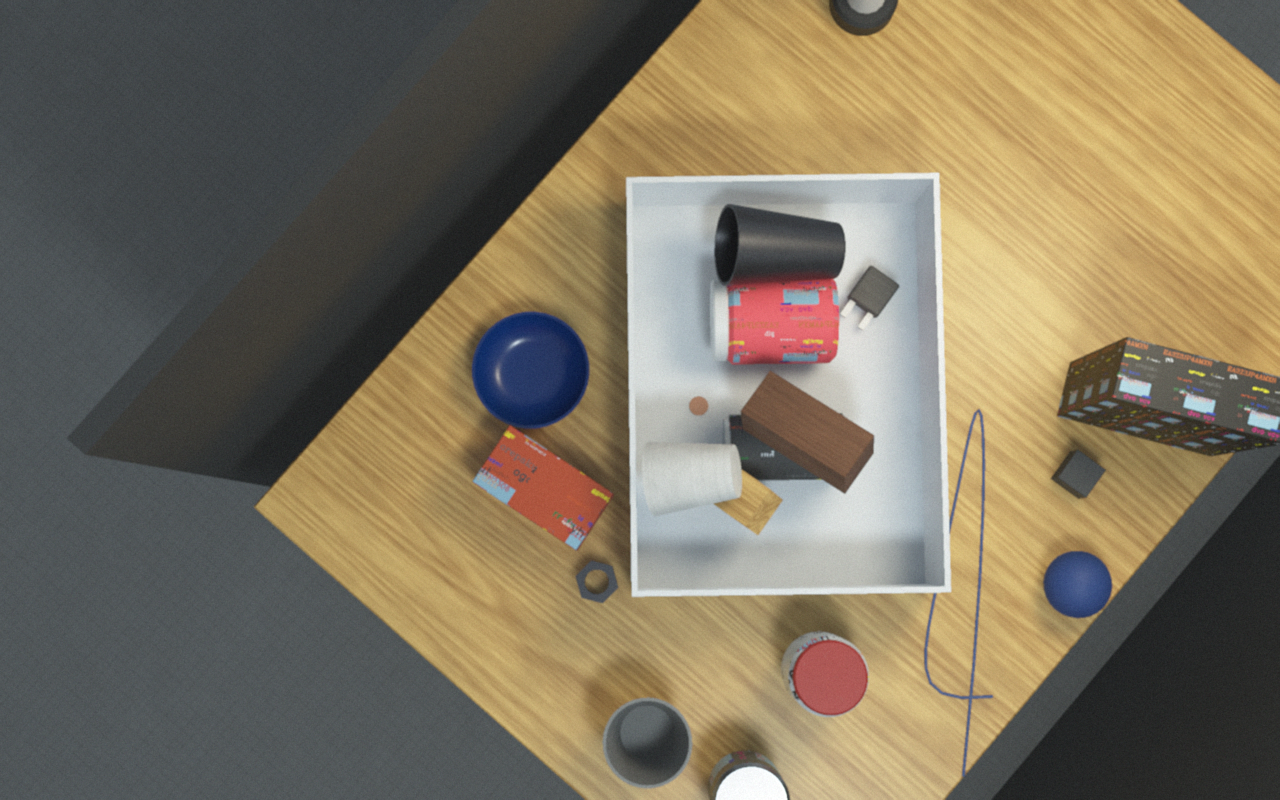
How far does the block at 807,432 sit from the spot at pixel 665,246?
A. 0.27 metres
B. 0.12 metres
-> A.
How far does the cup at 775,247 sit from the box at 543,488?
A. 0.62 metres
B. 0.09 metres
C. 0.32 metres
D. 0.17 metres
-> C.
How far does the spot at pixel 837,725 sit from the spot at pixel 251,18?
A. 1.54 metres
B. 0.77 metres
-> A.
How far does the spot at pixel 742,340 sit from the spot at pixel 897,211?
A. 0.50 metres
B. 0.23 metres
-> B.
How far does the spot at pixel 693,523 sit from the spot at pixel 175,635?
A. 2.41 metres
B. 0.56 metres
C. 1.16 metres
D. 5.01 metres
-> C.
The spot at pixel 837,725: less than 1 metre from camera?
A. Yes
B. No
-> B.
Along the camera's viewing axis, how much farther is the spot at pixel 175,635 than the box at 543,488?
A. 0.92 metres
B. 0.42 metres
-> A.
From where this photo was taken, how far away is the spot at pixel 742,340?
A. 0.78 metres
B. 1.71 metres
C. 8.20 metres
D. 3.75 metres
-> B.
